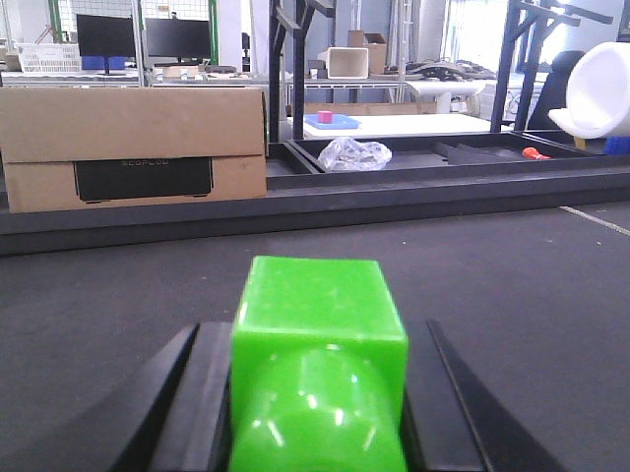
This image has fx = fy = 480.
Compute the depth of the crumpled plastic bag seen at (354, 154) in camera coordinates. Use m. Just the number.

1.69

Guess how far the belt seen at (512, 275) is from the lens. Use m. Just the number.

0.83

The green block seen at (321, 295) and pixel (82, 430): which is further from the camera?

green block seen at (321, 295)

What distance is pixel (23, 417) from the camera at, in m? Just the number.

0.50

